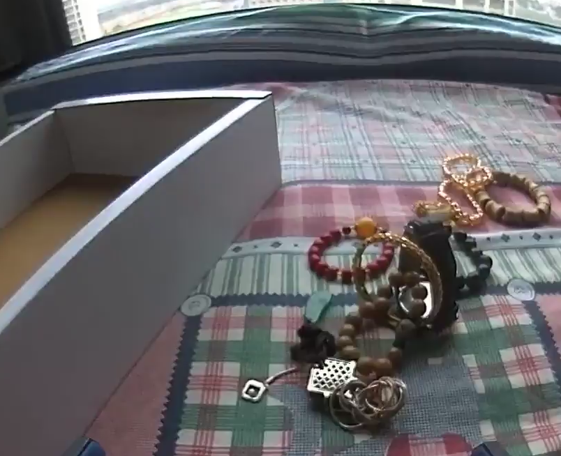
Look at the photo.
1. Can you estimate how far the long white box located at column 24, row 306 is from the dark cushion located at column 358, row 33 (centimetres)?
65.0
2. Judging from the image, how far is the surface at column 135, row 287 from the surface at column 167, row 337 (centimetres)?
4.8
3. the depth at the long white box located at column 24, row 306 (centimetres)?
17.7
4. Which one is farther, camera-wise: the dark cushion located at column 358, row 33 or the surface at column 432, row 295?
dark cushion located at column 358, row 33
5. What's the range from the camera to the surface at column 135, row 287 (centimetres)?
25.5
